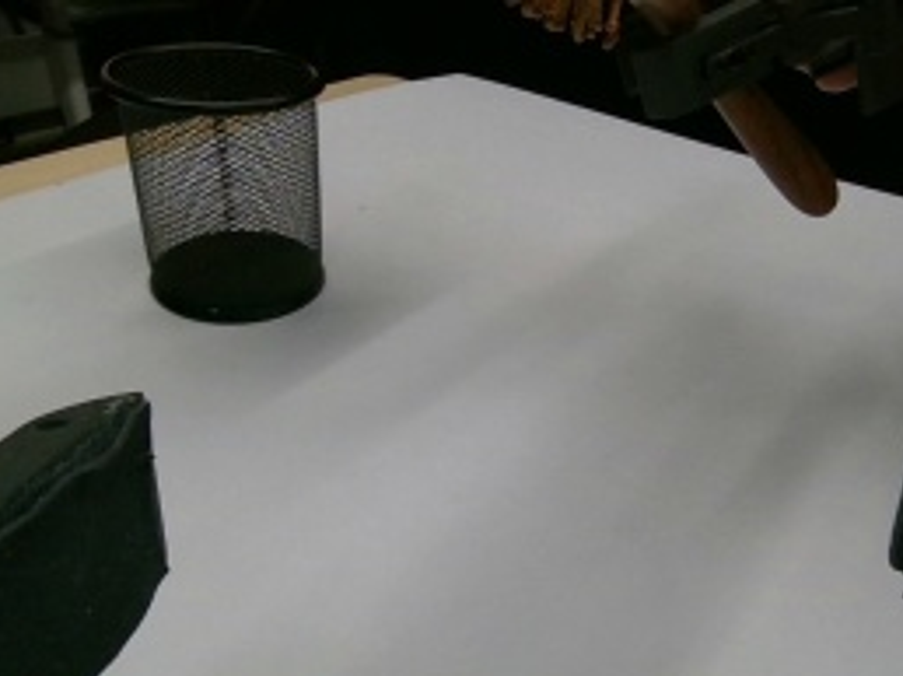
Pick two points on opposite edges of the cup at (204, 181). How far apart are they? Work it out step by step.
Real size ≈ 7.5 cm
Endpoints: (133, 183), (315, 180)
Apparent size = sqrt((315 - 133)^2 + (183 - 180)^2) = 182 px
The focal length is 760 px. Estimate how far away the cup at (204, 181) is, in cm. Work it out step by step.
Depth = focal length * real size / apparent size = 760 * 7.5 / 182 = 31.3 cm
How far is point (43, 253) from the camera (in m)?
0.381
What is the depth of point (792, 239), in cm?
48.0
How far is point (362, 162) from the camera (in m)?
0.511
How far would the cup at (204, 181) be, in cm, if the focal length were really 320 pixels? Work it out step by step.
Depth = focal length * real size / apparent size = 320 * 7.5 / 182 = 13.2 cm
